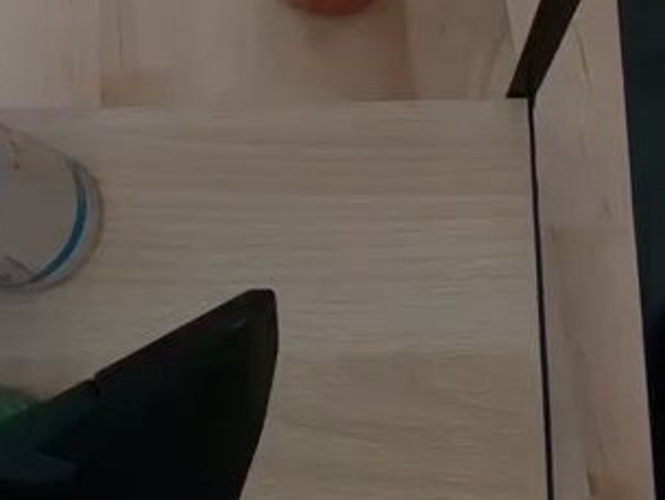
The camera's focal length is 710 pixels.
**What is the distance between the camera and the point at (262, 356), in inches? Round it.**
4

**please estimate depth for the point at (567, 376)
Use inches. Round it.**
11

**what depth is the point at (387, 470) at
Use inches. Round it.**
9

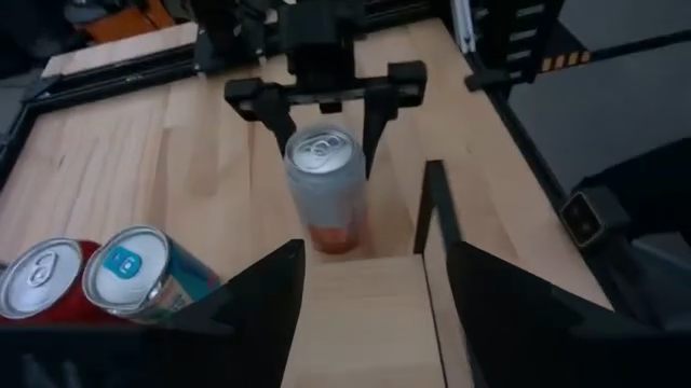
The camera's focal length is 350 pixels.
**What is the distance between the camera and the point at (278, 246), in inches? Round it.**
16

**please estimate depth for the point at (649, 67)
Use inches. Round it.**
61

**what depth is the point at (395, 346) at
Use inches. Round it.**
11

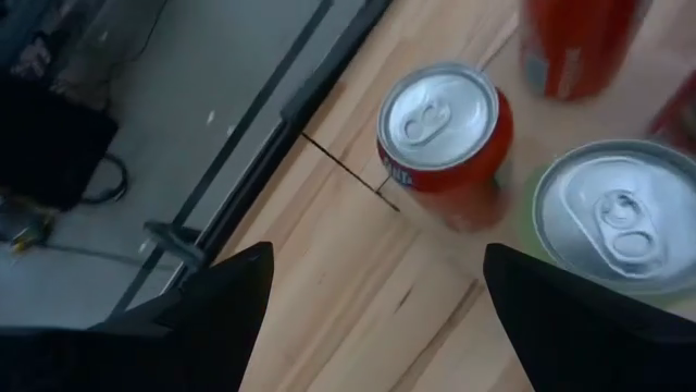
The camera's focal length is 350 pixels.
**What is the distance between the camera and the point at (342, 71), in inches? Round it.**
16

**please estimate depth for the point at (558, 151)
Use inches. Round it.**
10

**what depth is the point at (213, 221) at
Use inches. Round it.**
15

